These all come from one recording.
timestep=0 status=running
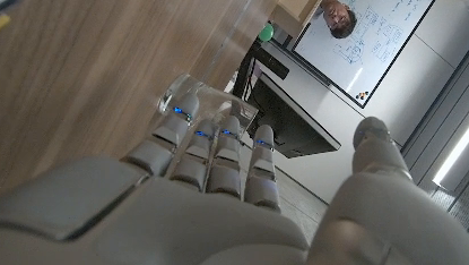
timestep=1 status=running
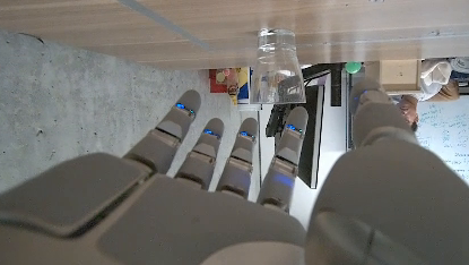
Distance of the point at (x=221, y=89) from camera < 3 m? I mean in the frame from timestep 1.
yes

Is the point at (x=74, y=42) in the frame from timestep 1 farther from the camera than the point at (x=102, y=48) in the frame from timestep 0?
yes

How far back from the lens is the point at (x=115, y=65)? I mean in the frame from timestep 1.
~0.62 m

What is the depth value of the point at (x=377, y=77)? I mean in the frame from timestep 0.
~2.02 m

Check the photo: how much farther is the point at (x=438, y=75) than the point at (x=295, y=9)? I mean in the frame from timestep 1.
~0.51 m

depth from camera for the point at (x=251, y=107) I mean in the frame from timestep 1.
~1.09 m

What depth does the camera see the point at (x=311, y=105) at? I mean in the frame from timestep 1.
~0.94 m

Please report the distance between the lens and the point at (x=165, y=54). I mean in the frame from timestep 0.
~0.26 m

